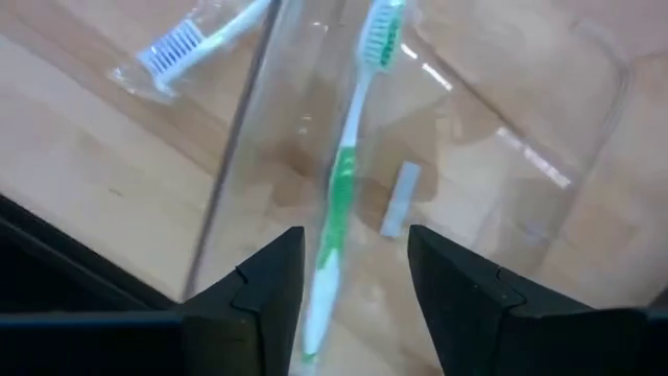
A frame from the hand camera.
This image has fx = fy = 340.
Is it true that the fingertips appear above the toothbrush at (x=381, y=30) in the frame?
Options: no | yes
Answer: no
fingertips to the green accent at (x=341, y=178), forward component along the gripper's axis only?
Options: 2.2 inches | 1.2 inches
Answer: 2.2 inches
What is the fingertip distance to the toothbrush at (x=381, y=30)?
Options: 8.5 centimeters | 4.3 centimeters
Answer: 8.5 centimeters
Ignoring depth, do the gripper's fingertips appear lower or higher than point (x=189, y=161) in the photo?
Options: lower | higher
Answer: lower
